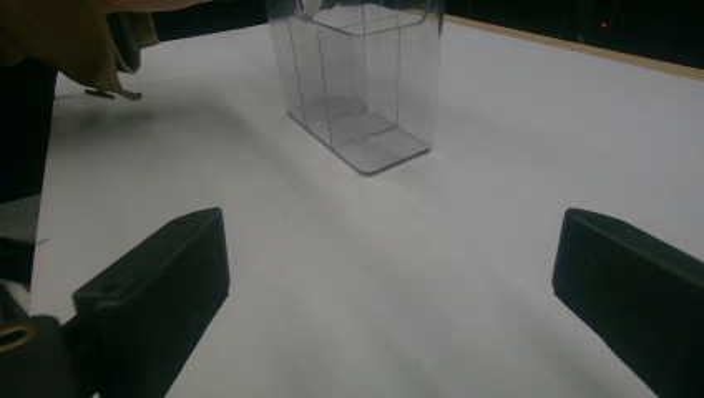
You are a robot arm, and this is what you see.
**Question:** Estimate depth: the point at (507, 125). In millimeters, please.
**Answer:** About 280 millimeters

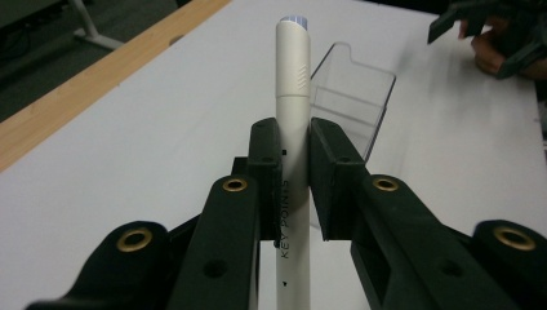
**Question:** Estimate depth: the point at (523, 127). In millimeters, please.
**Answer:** About 330 millimeters

